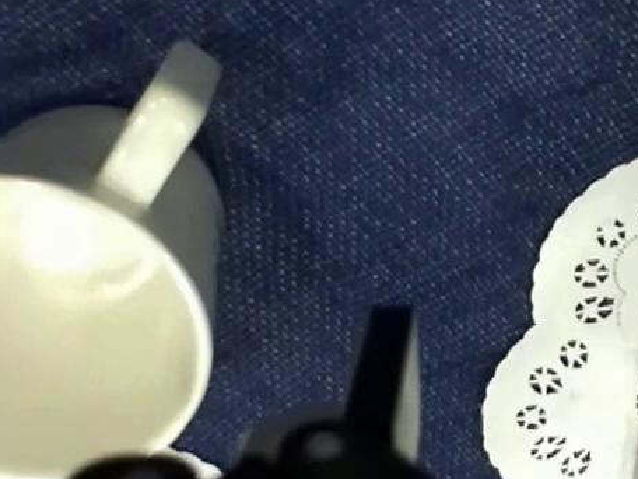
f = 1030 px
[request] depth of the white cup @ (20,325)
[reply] 35.0 cm
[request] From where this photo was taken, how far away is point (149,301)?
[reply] 34.7 cm
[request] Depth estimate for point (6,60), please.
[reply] 34.2 cm
